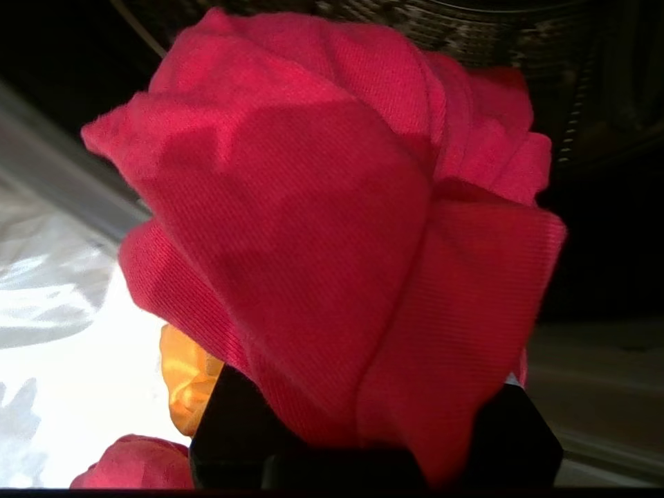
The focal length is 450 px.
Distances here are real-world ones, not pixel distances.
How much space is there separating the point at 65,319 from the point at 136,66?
48.5 cm

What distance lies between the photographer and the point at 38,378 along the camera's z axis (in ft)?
2.057

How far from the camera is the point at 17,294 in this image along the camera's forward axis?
656 mm

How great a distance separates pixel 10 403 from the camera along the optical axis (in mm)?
613

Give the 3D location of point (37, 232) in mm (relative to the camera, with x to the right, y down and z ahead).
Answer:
(-475, -27, 685)

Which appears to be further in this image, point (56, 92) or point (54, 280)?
point (54, 280)

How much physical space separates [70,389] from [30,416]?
6.3 centimetres

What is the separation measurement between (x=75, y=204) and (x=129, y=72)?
0.124 metres

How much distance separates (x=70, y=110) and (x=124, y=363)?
18.28 inches

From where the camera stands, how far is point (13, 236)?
678mm

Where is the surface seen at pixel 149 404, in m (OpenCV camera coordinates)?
(-0.270, 0.229, 0.638)

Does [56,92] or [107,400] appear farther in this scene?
[107,400]

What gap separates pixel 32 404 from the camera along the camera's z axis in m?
0.616

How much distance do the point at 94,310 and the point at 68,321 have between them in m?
0.042

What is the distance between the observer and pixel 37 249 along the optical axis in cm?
67.8

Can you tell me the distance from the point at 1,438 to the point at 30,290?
0.703ft

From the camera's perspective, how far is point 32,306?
654 mm

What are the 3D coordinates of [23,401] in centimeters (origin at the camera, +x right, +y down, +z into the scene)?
(-44.9, 22.2, 61.5)

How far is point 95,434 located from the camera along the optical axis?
2.022 feet

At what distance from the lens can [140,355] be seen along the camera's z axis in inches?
25.80
